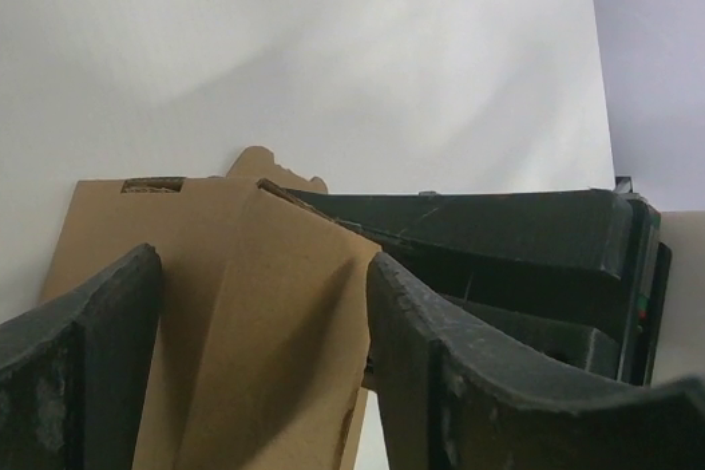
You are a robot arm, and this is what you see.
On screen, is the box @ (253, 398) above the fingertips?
No.
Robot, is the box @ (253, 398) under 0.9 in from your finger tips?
No.
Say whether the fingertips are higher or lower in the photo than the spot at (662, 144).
Lower.
